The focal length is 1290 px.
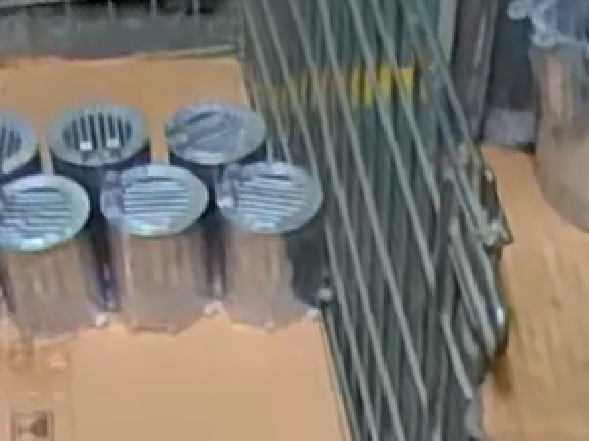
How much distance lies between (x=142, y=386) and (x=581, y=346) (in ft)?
2.38

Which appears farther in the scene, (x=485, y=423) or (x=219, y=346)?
(x=219, y=346)

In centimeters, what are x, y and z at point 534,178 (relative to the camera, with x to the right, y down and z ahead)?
(12.7, -2.2, 67.8)

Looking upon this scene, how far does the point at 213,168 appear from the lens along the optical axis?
1.10 meters

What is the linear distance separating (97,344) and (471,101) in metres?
0.64

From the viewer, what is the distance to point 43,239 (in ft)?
3.44

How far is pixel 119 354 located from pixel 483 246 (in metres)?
0.75

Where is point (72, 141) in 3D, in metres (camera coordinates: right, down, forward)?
(-0.191, -0.067, 1.127)

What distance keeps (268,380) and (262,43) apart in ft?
1.27

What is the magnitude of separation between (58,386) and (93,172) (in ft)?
0.60

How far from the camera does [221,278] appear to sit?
1117 mm

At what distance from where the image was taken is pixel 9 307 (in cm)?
111.3

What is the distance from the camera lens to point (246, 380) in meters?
1.19

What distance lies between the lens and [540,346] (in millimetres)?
587

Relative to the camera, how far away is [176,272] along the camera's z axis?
106.8 cm

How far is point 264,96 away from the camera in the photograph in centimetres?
142.0

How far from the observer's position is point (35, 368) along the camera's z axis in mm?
1084

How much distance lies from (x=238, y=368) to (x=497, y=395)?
63.0cm

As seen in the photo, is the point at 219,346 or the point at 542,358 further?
the point at 219,346

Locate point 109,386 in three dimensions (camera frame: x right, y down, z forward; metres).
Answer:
(-0.182, 0.165, 1.269)
